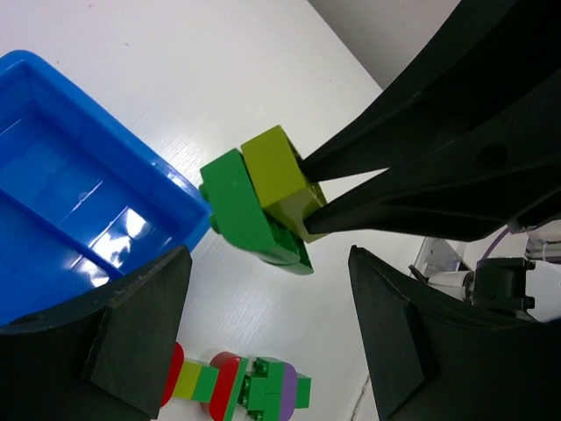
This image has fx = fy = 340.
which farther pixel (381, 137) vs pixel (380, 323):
pixel (381, 137)
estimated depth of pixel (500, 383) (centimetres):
5.3
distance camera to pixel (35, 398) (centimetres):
6.1
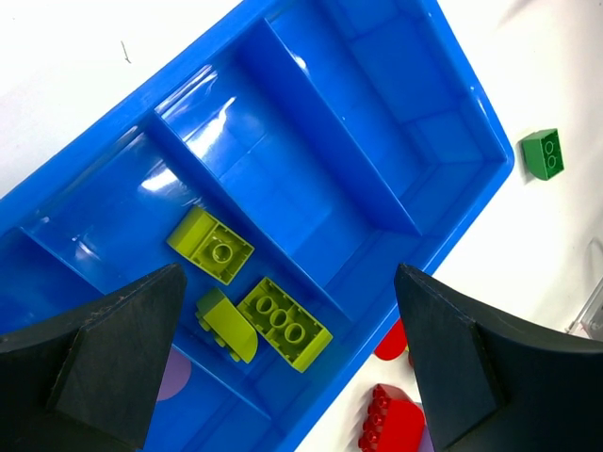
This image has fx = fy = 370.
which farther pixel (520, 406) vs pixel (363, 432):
pixel (363, 432)
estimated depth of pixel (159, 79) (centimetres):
16.4
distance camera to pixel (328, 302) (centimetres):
25.4
